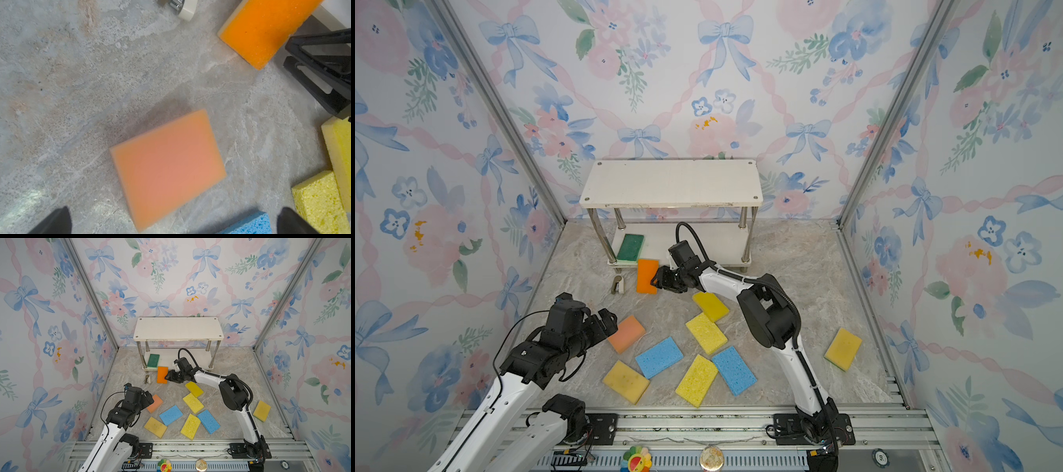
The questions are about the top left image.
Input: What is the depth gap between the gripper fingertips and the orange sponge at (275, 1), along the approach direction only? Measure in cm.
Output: Roughly 19.9 cm.
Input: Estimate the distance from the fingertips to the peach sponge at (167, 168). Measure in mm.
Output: Close to 106 mm.
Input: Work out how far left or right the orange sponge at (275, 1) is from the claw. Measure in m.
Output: I'd say 0.119 m right.
